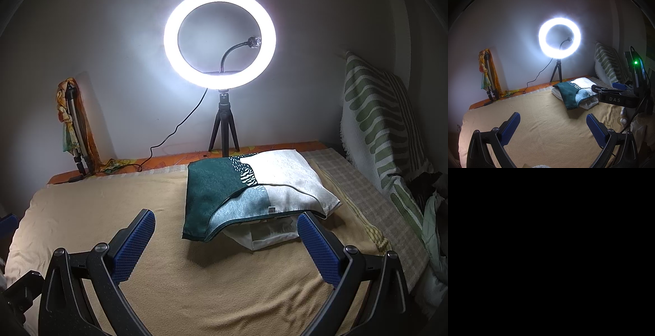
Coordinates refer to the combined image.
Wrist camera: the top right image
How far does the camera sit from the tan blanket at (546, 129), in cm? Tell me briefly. In this image, the depth of the tan blanket at (546, 129) is roughly 27.9 cm.
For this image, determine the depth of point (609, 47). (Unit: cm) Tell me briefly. From where the picture was taken, point (609, 47) is about 74.3 cm away.
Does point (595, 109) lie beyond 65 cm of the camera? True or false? False
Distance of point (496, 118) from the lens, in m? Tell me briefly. The camera is separated from point (496, 118) by 0.302 m.
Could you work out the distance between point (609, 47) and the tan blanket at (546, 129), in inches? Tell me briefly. Taking depth into account, point (609, 47) and the tan blanket at (546, 129) are 46.4 in apart.
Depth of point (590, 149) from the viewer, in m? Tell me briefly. Point (590, 149) sits 0.191 m from the camera.
